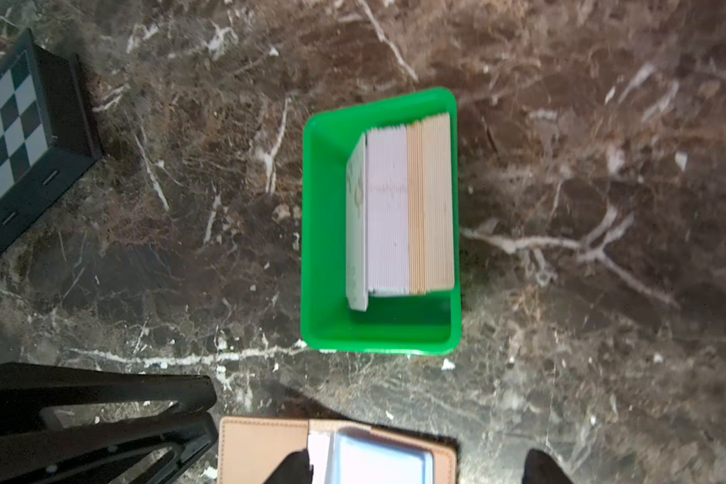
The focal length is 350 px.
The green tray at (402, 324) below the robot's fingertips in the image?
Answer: Nope.
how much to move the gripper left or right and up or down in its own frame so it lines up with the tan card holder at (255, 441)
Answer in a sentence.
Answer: The in-plane displacement from the gripper axis to the tan card holder at (255, 441) amounts to 0.107m left and 0.120m down.
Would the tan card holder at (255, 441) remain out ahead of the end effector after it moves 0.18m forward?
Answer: Nope
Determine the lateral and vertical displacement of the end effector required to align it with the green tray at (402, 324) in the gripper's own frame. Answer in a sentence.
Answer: The alignment correction needed for the green tray at (402, 324) in the gripper frame is 0.005m left and 0.040m down.
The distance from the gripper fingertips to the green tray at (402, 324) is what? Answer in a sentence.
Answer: The straight-line distance between the gripper tips and the green tray is 0.127m.
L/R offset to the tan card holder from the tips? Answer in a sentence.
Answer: The TCP must translate sideways to align with the tan card holder, by 0.107m left.
